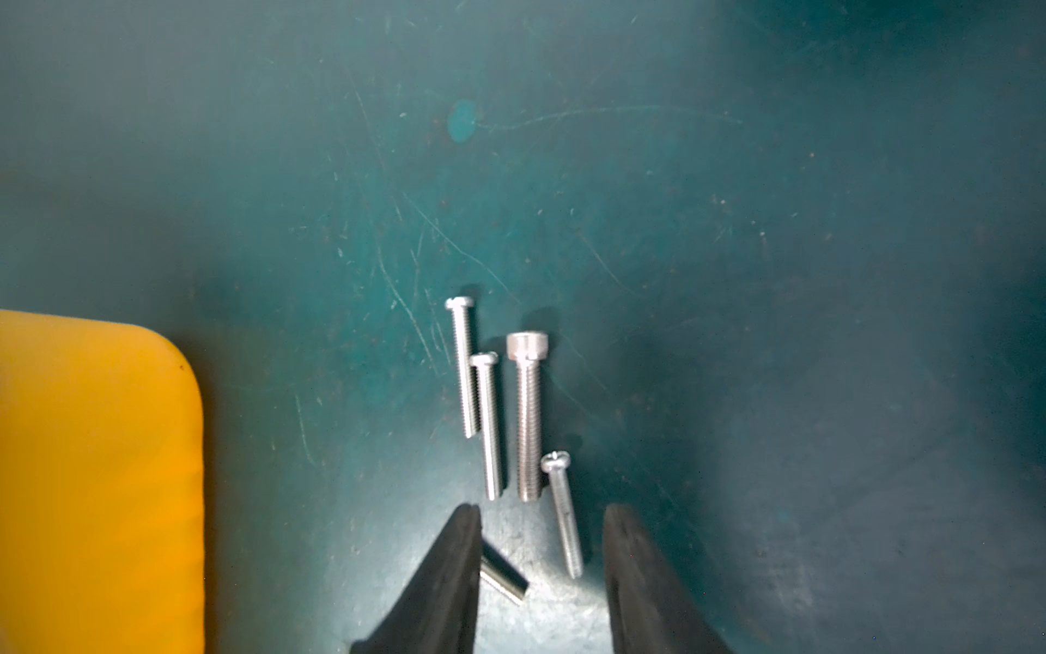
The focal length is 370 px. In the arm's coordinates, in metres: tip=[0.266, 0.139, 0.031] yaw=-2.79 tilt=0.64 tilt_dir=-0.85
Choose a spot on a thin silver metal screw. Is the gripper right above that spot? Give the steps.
Thin silver metal screw: pixel (557, 459)
Spot straight below the gripper: (545, 504)
Offset right in the image ≈ 0.005 m
Offset up in the image ≈ 0.014 m
Image right, in the arm's axes = (cos(yaw), sin(yaw)) = (cos(-2.79), sin(-2.79)) = (-0.939, -0.344)
Image up, in the arm's axes = (-sin(yaw), cos(yaw)) = (0.344, -0.939)
Move = offset right · image right + offset up · image up = 0.005 · (-0.939, -0.344) + 0.014 · (0.344, -0.939) = (0.000, -0.015) m
New position = tip + move = (0.266, 0.139) + (0.000, -0.015) = (0.266, 0.124) m
Length of the move = √(0.000² + (-0.015)²) = 0.015 m
Lined up (within 0.02 m)? 0.015 < 0.02, so yes
